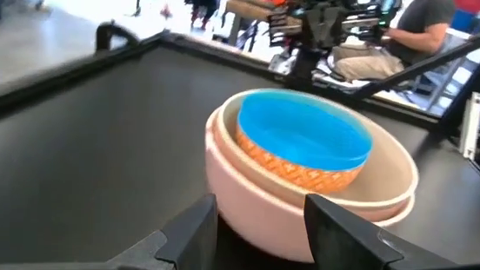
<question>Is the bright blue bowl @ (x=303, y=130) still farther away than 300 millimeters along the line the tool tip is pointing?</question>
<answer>No</answer>
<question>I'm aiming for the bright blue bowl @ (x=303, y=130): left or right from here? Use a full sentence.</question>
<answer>With respect to the fingers, the bright blue bowl @ (x=303, y=130) is located on the right.</answer>
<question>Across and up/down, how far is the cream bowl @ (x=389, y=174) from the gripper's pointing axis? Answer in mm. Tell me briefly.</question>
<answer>Shift 124 millimeters to the right and 40 millimeters down.</answer>
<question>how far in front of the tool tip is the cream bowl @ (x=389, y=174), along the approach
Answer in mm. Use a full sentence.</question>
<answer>The forward offset of the cream bowl @ (x=389, y=174) from the gripper's fingertips along the approach axis is 129 millimeters.</answer>
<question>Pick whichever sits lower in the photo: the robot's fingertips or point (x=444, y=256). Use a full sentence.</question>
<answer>Point (x=444, y=256) is lower in the photo.</answer>
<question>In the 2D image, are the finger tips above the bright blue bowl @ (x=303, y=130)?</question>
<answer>No.</answer>
